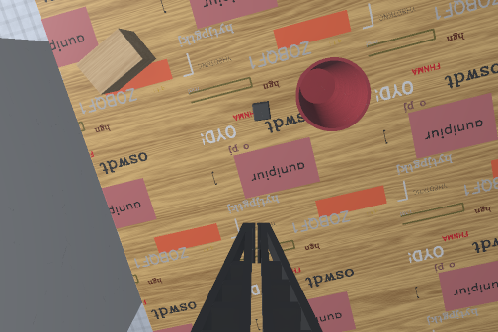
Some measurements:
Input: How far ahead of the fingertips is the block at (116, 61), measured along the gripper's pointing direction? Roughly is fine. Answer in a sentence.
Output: Measured along the approach axis, the fingertips are short of the block at (116, 61) by 24 cm.
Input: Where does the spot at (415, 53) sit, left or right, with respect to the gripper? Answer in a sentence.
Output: From the hand's current position, the spot at (415, 53) is to the right.
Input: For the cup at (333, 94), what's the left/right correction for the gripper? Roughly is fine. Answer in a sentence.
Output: The side offset from the fingertips to the cup at (333, 94) works out to 9 cm to the right.
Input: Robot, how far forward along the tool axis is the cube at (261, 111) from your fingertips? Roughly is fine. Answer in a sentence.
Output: Moving straight along its axis, the tool tip reaches the level of the cube at (261, 111) after 26 cm.
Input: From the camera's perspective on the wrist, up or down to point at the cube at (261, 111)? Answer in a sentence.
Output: To point straight at the cube at (261, 111), the robot's hand shifts in its camera picture up.
